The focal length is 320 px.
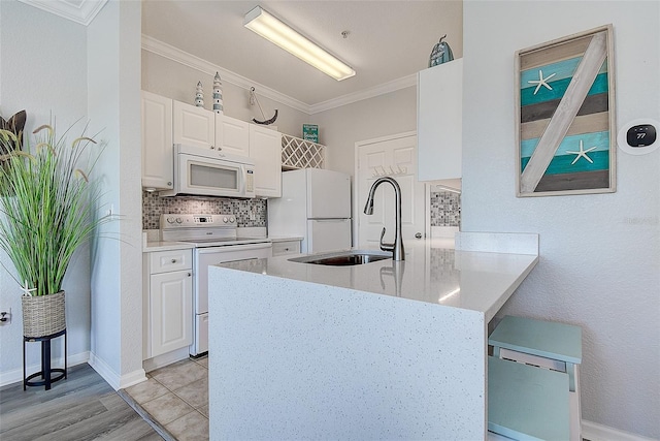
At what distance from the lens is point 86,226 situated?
2193mm

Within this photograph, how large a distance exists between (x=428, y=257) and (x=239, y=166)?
7.20 feet

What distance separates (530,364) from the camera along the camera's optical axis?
116cm

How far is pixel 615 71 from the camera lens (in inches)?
51.4

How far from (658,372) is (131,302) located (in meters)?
2.67

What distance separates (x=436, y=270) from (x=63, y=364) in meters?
2.62

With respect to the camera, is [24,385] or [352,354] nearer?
[352,354]

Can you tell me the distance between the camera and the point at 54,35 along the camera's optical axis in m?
2.18

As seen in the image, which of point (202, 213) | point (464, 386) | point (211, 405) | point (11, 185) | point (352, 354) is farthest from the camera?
point (202, 213)

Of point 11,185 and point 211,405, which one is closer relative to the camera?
point 211,405

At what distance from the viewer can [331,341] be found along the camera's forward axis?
0.75 m

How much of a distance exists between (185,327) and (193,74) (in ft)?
7.78

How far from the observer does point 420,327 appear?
23.8 inches

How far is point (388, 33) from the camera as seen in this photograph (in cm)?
267

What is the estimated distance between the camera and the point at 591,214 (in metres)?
1.36

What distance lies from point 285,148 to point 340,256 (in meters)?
2.30

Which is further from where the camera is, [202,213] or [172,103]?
[202,213]

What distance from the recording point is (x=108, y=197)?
2080 millimetres

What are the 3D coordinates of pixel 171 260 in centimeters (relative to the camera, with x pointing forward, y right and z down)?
(228, -114, 29)

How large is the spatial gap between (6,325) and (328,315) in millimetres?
2436

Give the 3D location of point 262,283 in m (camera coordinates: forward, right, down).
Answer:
(0.91, -0.19, 0.18)

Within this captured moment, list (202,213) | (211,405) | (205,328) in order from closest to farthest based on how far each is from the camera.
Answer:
(211,405), (205,328), (202,213)

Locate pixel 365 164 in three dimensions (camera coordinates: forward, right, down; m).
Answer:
(3.87, 0.44, -0.68)
